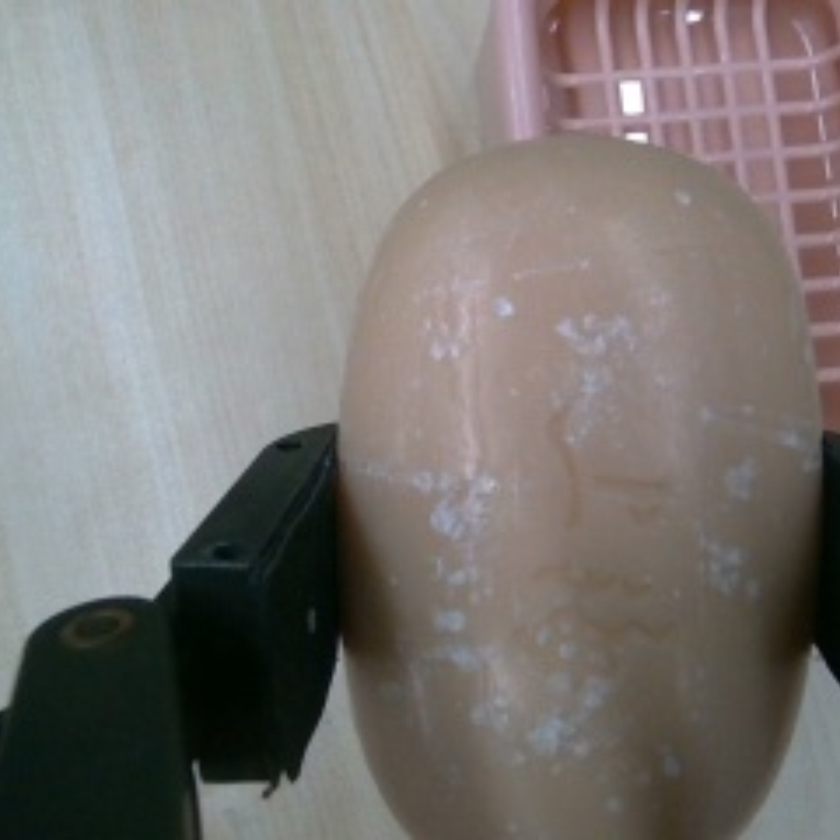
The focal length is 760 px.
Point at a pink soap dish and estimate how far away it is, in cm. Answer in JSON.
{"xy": [771, 85], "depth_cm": 16.3}
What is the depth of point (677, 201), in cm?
7.7
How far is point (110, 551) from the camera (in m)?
0.165
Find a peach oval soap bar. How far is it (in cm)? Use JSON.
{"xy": [582, 439], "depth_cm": 7.1}
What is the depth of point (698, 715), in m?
0.072
